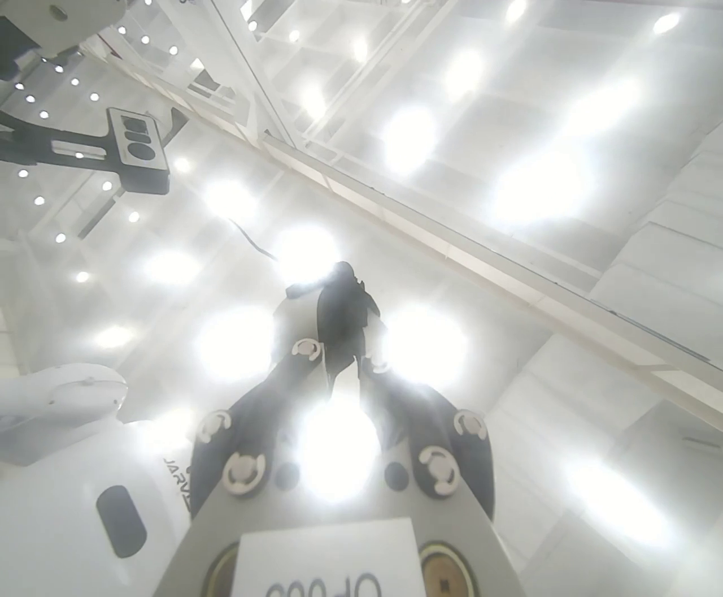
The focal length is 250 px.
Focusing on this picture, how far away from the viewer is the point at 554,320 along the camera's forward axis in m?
4.185

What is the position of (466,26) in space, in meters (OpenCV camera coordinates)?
(1.948, -4.436, 4.136)

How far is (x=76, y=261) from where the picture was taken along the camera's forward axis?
4505 mm

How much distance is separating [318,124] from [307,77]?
987mm

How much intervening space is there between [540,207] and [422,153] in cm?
211.8

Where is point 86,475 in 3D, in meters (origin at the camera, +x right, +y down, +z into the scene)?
(-0.278, 0.191, 0.268)

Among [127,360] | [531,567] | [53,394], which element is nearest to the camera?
[53,394]

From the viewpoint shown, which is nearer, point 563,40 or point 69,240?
point 563,40

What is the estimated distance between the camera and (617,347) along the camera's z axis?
12.464 ft

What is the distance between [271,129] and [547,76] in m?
4.807

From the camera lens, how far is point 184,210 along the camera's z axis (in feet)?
16.117

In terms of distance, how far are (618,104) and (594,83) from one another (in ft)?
1.470

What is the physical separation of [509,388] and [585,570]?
2133 mm

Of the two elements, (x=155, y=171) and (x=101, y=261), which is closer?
(x=155, y=171)

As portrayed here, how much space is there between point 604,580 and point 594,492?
44.79 inches

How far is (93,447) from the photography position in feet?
0.975

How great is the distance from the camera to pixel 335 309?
0.364 ft

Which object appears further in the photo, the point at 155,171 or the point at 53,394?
the point at 53,394

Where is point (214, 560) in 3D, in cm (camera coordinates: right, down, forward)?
(-2.5, 5.0, 4.8)

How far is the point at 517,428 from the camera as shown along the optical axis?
412.9 cm

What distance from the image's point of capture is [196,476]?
0.205ft

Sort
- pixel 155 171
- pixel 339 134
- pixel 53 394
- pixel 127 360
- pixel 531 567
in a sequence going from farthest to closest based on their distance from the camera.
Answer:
pixel 339 134, pixel 127 360, pixel 531 567, pixel 53 394, pixel 155 171

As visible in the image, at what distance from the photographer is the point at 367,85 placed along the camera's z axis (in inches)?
189.81
